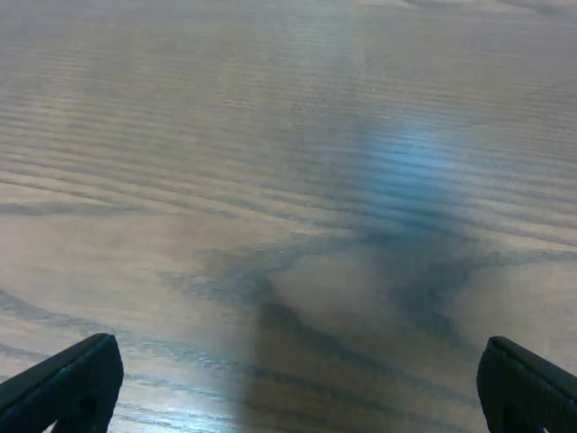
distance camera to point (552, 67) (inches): 10
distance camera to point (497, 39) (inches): 10
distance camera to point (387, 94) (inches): 10
